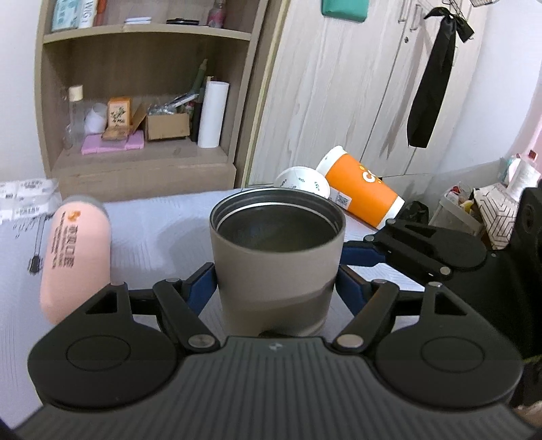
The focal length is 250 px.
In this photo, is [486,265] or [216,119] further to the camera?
[216,119]

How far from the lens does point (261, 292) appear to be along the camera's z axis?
0.358 feet

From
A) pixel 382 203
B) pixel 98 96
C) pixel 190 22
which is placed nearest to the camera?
pixel 382 203

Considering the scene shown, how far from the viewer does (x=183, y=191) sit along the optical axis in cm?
58.6

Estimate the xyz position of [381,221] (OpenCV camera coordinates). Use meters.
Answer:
(0.154, 0.018, 0.342)

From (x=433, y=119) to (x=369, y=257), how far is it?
0.694 metres

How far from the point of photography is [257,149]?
579mm

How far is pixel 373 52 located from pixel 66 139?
84.2 cm

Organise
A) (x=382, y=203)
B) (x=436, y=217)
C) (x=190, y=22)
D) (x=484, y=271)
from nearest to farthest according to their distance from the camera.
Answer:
(x=484, y=271) → (x=382, y=203) → (x=190, y=22) → (x=436, y=217)

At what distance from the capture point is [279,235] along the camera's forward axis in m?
0.152

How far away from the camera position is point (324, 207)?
0.145 m

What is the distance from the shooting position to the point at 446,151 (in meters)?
1.122

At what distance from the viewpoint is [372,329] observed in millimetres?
61

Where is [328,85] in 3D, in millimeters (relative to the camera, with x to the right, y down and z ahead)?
(130, -298, 550)

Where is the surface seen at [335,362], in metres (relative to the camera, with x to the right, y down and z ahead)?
(0.014, 0.036, 0.050)

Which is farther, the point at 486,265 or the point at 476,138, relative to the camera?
the point at 476,138

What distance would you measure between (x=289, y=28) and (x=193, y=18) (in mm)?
369

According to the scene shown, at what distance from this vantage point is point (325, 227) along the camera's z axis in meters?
0.143

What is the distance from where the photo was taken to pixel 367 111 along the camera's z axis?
25.99 inches

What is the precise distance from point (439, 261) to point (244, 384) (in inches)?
5.71

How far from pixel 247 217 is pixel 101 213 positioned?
142 mm

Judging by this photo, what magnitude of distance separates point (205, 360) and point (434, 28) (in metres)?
0.990

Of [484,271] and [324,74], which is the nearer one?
[484,271]
